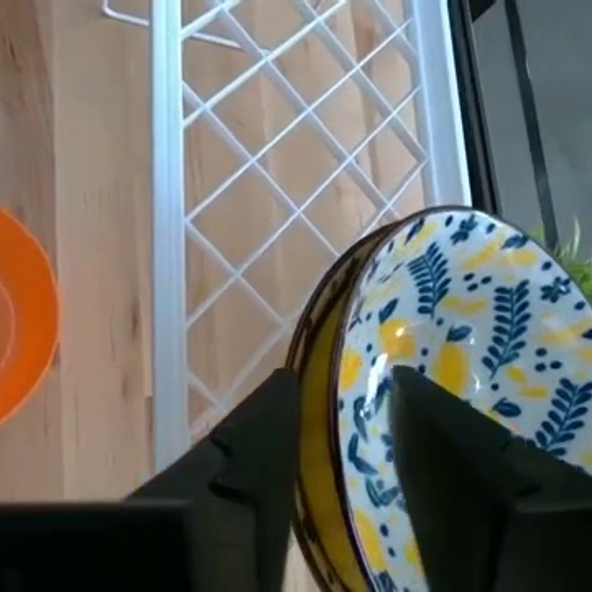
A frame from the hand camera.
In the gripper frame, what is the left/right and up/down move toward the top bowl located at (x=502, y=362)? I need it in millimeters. 56 millimeters to the right, then 26 millimeters down
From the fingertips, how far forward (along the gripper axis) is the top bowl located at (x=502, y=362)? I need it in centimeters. 6.0 centimeters
